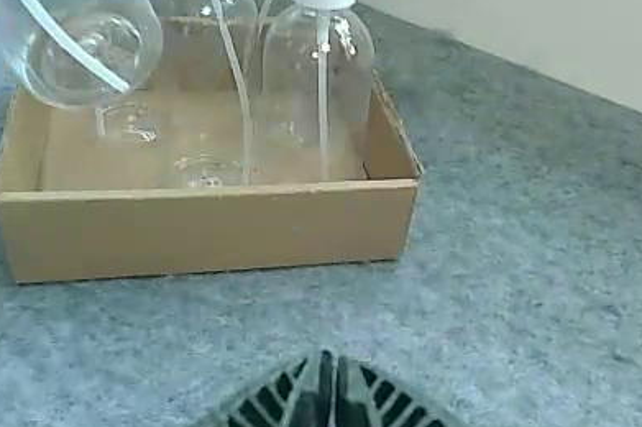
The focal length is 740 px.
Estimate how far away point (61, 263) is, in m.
0.274
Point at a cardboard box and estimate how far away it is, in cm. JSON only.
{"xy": [66, 234], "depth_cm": 26.5}
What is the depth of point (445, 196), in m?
0.361
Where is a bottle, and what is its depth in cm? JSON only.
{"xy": [317, 61], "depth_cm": 26.6}
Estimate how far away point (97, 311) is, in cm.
27.3
